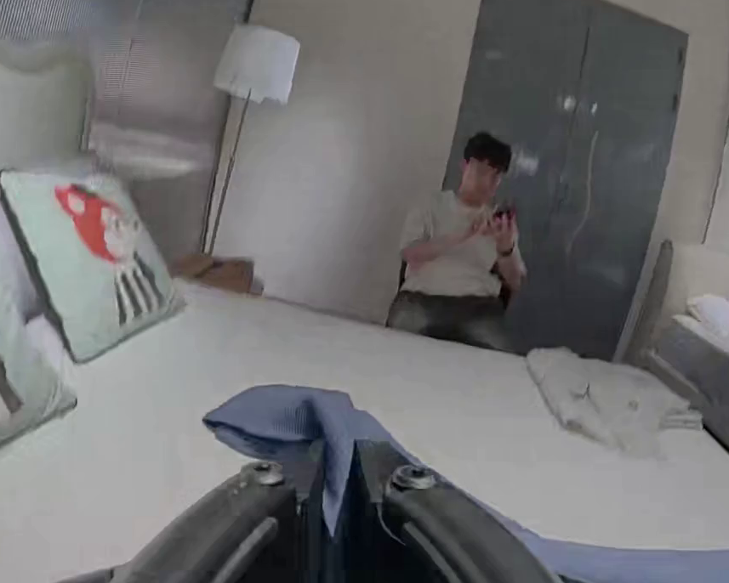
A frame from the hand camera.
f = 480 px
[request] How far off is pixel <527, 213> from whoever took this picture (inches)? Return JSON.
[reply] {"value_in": 112.6}
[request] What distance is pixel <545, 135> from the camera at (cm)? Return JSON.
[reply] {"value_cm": 272.5}
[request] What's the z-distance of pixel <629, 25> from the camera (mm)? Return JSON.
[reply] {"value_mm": 2490}
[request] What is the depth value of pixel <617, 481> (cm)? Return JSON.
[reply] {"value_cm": 82.0}
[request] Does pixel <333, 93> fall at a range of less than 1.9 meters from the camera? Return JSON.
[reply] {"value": false}
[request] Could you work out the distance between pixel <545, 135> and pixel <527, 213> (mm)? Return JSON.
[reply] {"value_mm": 498}
